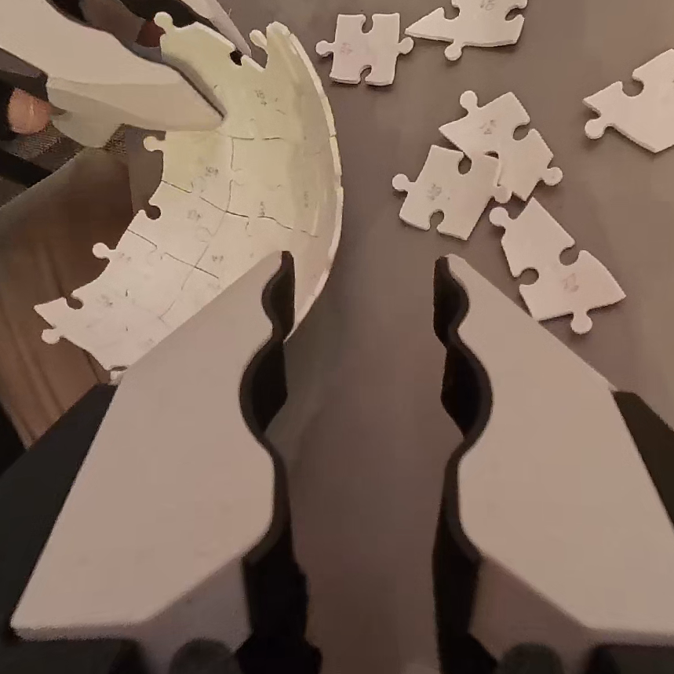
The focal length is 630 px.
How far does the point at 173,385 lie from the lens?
0.095m

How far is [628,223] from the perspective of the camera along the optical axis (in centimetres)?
17.5

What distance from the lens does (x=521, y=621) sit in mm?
67

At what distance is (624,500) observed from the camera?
0.075 meters

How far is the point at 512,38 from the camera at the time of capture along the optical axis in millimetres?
201

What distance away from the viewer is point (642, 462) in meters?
0.080

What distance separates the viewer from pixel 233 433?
86 mm

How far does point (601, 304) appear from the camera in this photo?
17.2cm

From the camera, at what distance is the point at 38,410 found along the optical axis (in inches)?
13.04

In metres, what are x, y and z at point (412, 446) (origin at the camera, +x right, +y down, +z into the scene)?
(0.024, 0.034, 0.195)
